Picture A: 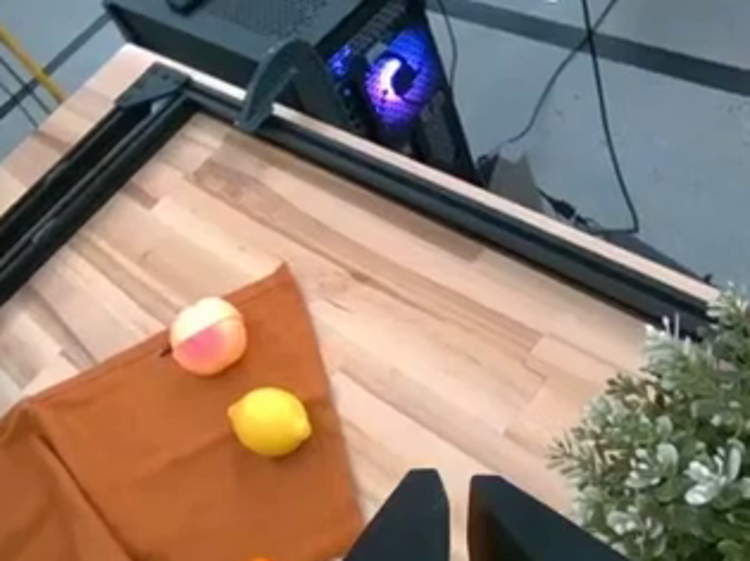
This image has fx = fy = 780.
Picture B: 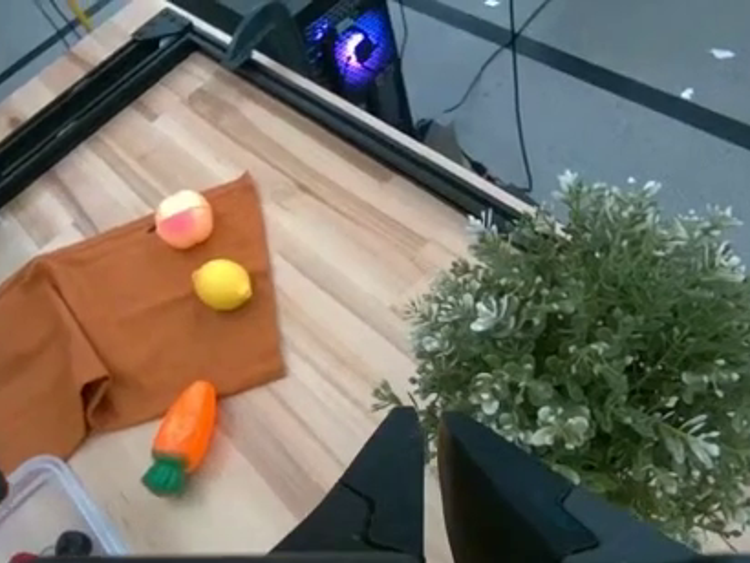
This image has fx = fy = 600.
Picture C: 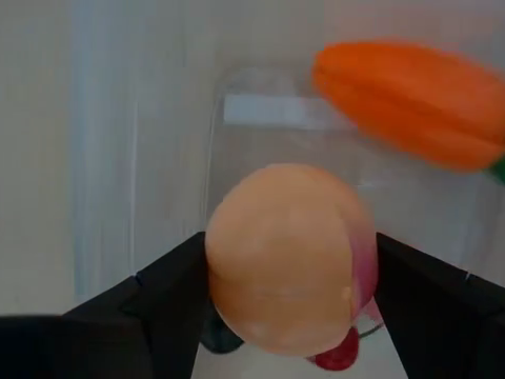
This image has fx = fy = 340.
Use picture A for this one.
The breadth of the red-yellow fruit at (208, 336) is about 5.2 centimeters.
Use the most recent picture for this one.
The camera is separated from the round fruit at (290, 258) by 8.0 centimeters.
